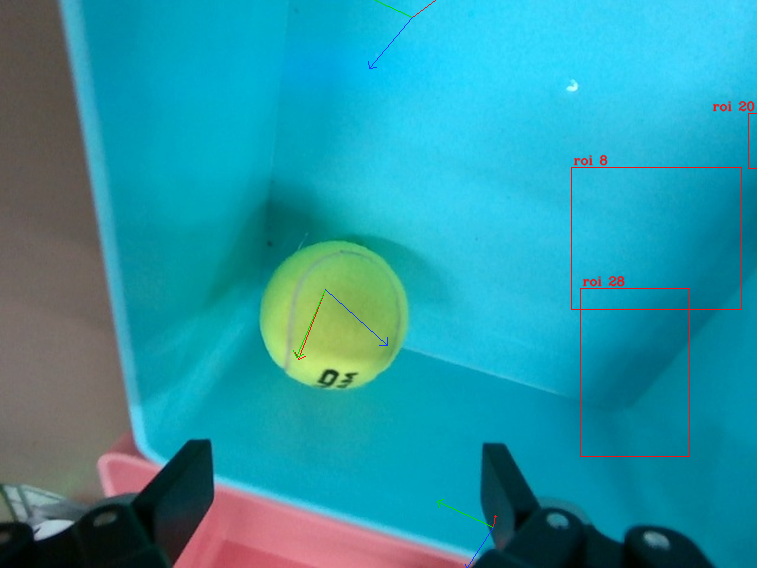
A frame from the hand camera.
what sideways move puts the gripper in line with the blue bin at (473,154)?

Right: 4.9 cm

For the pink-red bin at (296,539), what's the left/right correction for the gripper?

Left: 6.6 cm

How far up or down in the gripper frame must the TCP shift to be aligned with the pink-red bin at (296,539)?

Down: 20.4 cm

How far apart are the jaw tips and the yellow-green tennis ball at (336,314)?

5.4 cm

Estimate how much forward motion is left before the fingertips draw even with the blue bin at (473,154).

3.6 cm

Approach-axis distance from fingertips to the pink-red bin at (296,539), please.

23.6 cm

